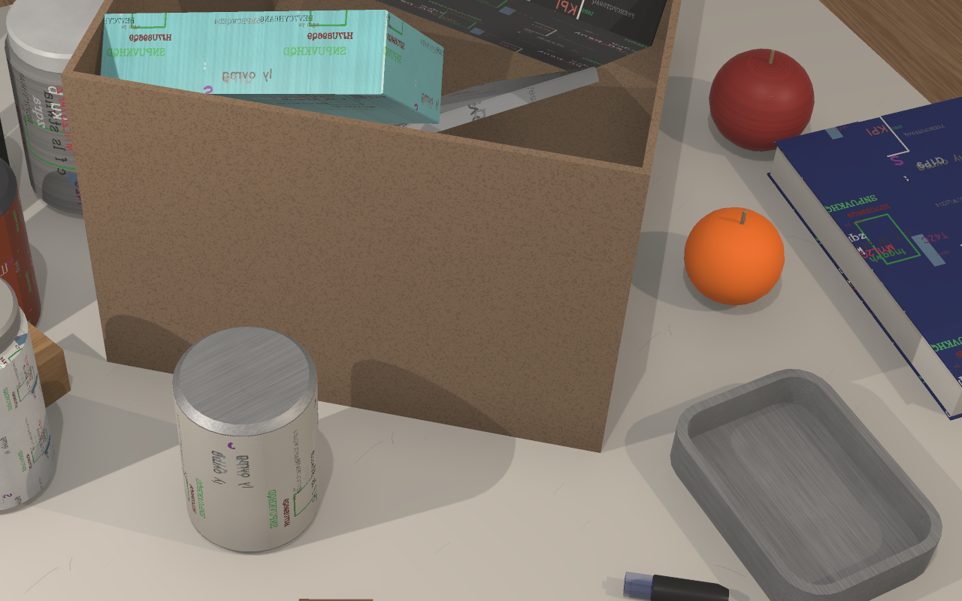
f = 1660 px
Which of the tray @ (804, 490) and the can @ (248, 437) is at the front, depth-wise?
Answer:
The can.
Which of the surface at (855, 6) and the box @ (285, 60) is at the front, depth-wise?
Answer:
The box @ (285, 60).
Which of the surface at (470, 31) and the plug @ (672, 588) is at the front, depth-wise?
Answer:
The plug @ (672, 588).
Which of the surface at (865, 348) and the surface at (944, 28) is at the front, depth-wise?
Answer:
The surface at (865, 348).
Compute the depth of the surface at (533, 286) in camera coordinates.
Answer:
87.9 centimeters.
